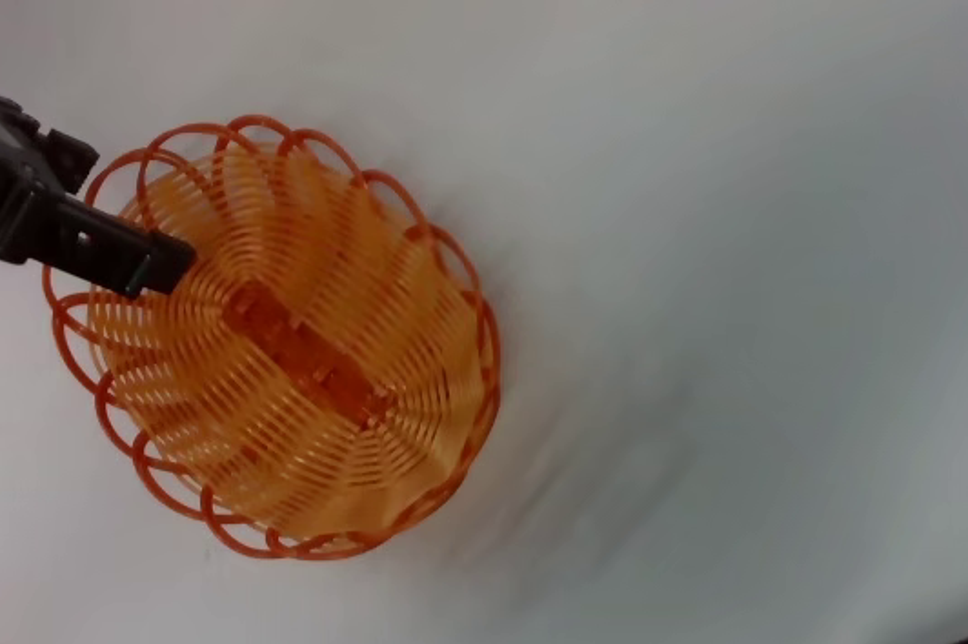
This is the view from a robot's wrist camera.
To fit around the basket, the fingers should spread 12.3 centimeters.
The camera sees the basket at a depth of 34.1 centimeters.
